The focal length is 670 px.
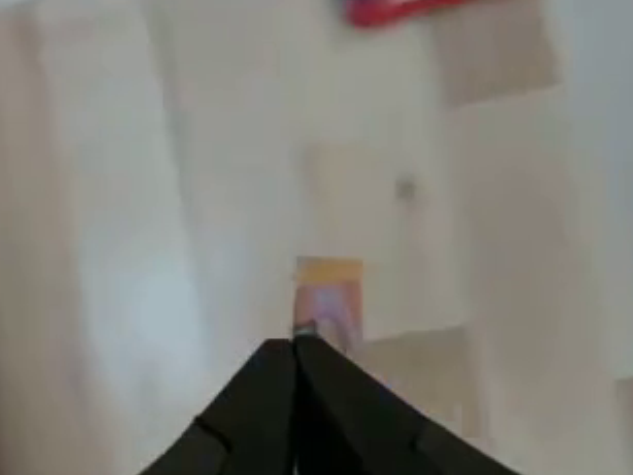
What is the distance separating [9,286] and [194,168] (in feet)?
0.272

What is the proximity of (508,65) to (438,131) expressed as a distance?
0.104 ft

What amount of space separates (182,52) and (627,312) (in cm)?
17.6

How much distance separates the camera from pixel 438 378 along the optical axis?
0.235m

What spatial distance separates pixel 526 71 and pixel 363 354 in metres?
0.110

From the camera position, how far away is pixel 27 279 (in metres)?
0.238

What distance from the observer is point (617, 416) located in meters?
0.233

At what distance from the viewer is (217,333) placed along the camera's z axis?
0.775ft

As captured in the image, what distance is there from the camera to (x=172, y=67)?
9.38 inches

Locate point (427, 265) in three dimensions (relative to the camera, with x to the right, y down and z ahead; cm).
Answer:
(3.7, 1.0, 23.5)

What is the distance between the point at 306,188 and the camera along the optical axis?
0.237 m

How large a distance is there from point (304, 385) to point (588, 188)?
177mm

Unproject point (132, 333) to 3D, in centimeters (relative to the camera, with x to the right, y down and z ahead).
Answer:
(-6.7, 3.5, 23.7)

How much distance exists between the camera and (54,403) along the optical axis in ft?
0.778

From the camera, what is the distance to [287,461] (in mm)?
67

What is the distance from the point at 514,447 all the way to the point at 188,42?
181 mm

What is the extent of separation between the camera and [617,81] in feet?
0.772

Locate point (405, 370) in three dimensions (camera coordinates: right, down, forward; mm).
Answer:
(30, 46, 235)
